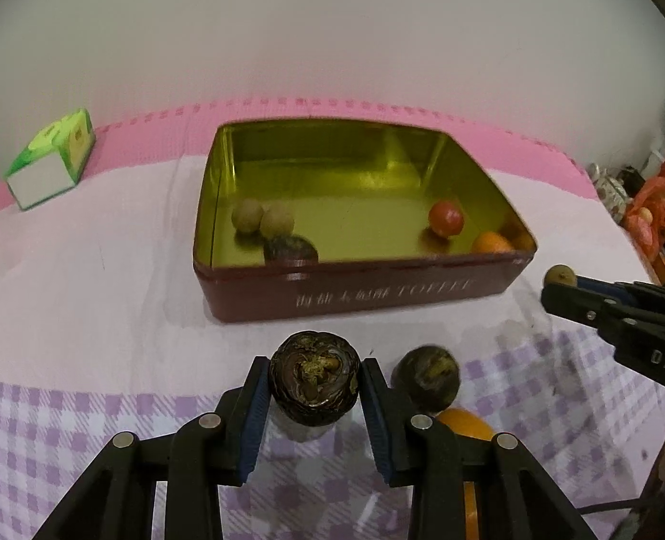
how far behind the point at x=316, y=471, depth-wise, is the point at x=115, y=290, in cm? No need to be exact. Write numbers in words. Four centimetres.
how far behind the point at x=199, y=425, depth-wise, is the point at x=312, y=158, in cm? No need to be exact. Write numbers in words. Twenty-two centimetres.
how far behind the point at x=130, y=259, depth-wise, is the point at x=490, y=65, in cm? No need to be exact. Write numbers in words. Eighteen centimetres.
